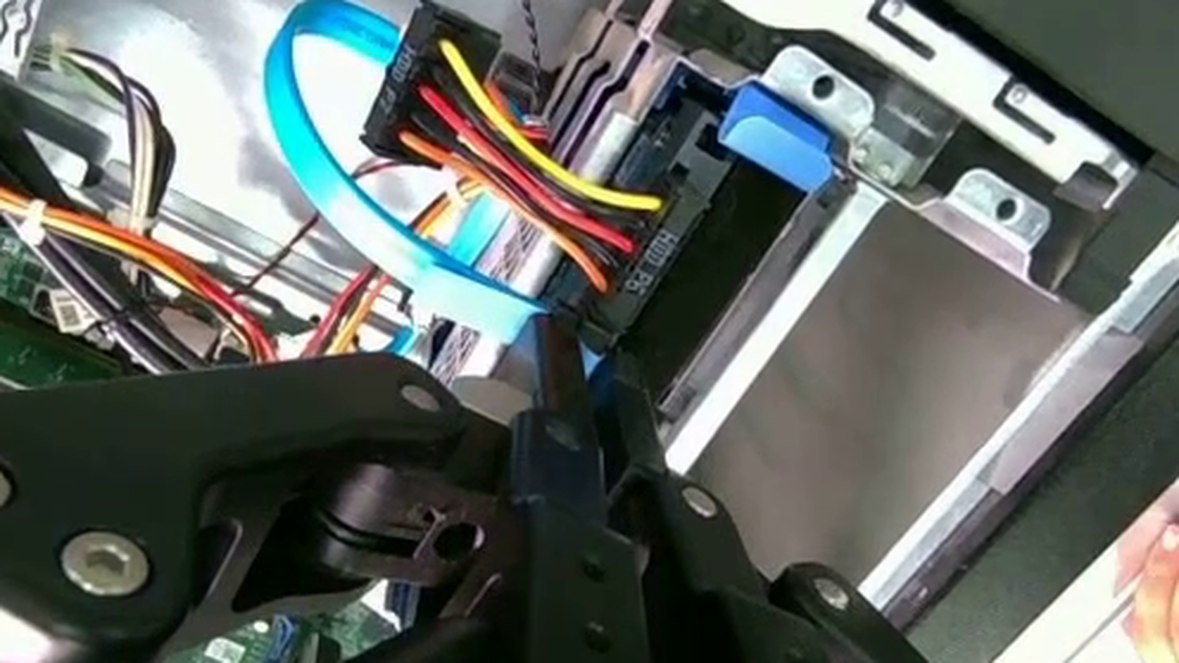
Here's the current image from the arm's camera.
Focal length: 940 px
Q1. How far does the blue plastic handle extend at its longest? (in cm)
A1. 2

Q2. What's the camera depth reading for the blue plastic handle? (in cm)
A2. 14

